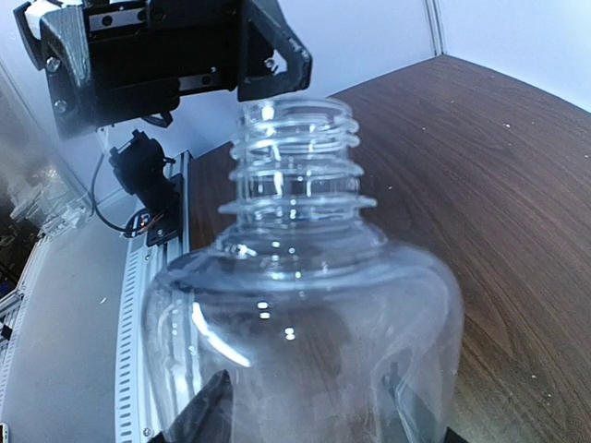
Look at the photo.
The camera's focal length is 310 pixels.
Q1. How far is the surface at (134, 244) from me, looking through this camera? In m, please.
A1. 0.496 meters

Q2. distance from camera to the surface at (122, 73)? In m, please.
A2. 0.141 meters

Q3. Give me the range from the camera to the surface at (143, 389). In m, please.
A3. 0.286 meters

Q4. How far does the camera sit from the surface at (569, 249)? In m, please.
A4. 0.240 meters

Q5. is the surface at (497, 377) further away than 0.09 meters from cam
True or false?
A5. True

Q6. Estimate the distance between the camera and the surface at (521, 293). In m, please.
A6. 0.235 meters

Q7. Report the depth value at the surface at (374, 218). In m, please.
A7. 0.367 meters

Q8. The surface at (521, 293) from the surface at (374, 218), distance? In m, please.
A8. 0.190 meters

